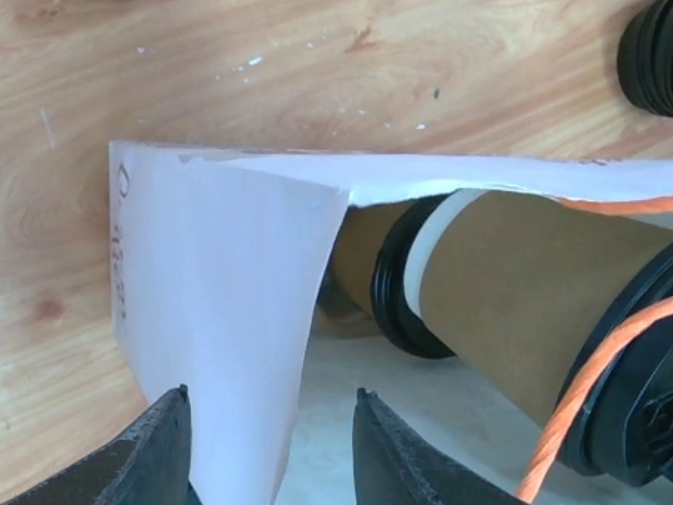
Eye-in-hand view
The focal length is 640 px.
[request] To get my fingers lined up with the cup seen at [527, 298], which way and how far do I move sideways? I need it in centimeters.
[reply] 8.1 right
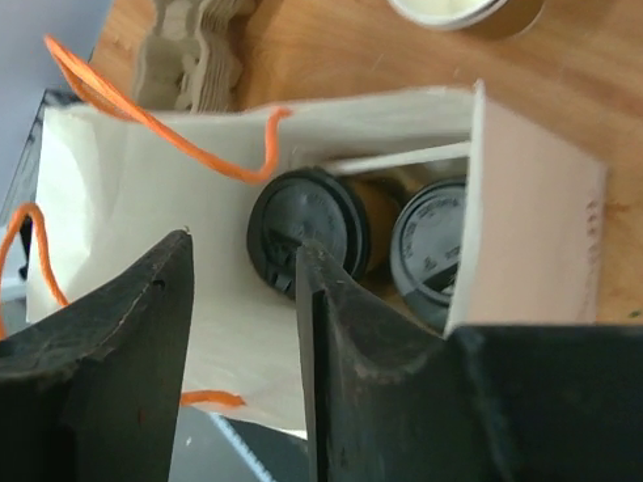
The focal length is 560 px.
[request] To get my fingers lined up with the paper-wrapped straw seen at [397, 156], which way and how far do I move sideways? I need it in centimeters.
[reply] 8.8 right
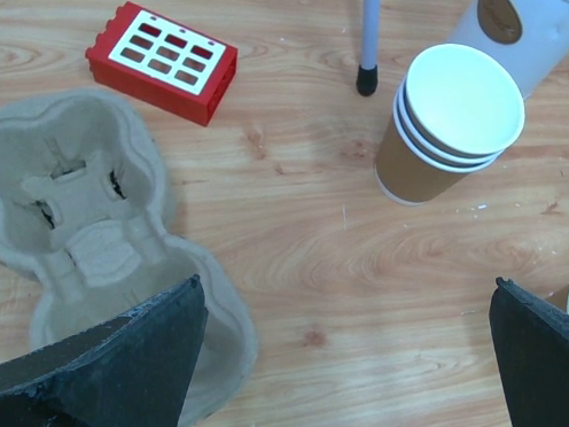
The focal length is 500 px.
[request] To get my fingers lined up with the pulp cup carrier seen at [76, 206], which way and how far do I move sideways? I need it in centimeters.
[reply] 18.1 left
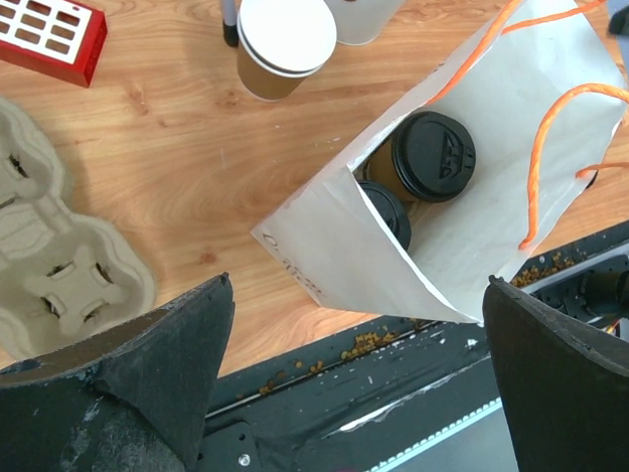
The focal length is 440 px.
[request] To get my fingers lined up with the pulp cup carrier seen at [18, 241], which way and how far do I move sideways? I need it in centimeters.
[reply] 24.7 left
